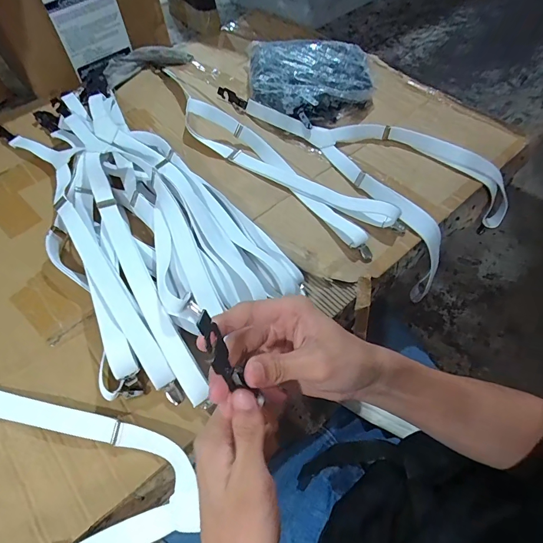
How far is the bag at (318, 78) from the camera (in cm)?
70.1
